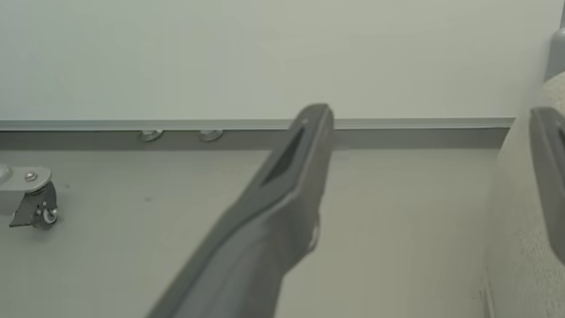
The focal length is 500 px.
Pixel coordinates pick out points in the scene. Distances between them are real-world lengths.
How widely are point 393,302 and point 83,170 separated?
0.591 meters

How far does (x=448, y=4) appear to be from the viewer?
0.621 m

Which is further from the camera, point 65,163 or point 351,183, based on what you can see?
point 65,163

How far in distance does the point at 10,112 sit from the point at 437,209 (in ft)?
2.336

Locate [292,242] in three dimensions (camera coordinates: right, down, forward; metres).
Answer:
(0.002, 0.014, 0.089)

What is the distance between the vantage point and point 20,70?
33.98 inches

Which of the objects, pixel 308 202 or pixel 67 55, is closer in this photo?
pixel 308 202

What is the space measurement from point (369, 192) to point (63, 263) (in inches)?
17.35

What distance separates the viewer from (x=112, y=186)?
2.953 ft

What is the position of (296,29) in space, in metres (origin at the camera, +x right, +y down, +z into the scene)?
(0.020, -0.184, 0.703)

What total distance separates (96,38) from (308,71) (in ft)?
1.011

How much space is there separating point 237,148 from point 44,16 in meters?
0.343

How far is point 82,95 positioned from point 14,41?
0.117 meters

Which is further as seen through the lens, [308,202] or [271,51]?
[271,51]

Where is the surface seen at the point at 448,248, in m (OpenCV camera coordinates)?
(0.227, 0.126, 0.663)

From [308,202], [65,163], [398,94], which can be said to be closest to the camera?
[308,202]

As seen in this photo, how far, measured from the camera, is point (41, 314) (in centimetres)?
73.2

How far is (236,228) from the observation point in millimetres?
83

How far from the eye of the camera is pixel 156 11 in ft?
2.420

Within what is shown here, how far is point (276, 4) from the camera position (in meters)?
0.685

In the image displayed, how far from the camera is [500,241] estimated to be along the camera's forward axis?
0.400 meters

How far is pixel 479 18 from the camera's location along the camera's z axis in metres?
0.623

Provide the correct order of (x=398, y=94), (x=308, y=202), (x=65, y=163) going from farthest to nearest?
(x=65, y=163)
(x=398, y=94)
(x=308, y=202)
